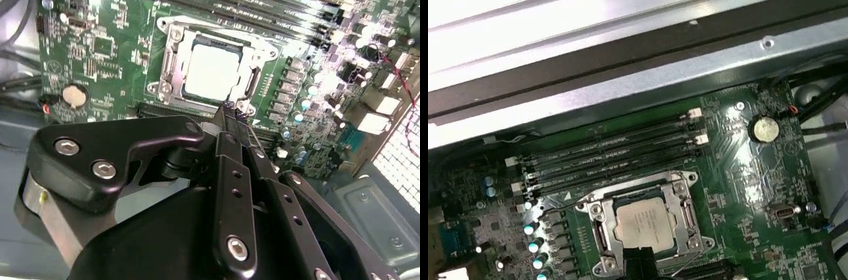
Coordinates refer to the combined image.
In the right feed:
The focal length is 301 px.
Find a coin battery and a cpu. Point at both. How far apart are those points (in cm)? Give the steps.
Coin battery: pixel (764, 128), depth ≈ 23.8 cm
Cpu: pixel (645, 224), depth ≈ 23.8 cm
Gap in the image plane ≈ 12.2 cm
Depth gap = 23.8 − 23.8 = 0.0 cm
Distance = √(gap in the image plane² + depth gap²) = √(12.2² + 0.0²) = 12.2 cm
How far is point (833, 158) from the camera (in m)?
0.255
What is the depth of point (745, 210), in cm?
24.4
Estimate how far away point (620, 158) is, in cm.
24.5
